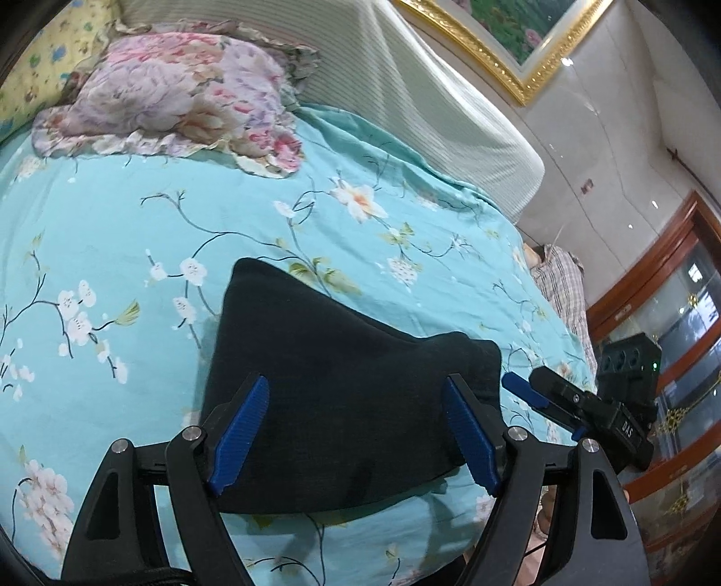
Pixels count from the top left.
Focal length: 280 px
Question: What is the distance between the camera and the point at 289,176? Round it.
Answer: approximately 39 cm

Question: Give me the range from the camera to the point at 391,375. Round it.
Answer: approximately 18 cm

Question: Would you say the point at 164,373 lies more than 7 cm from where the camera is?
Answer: yes

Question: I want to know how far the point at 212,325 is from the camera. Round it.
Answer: approximately 21 cm

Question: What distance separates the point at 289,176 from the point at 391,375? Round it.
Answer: approximately 34 cm

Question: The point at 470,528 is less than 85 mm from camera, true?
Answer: no

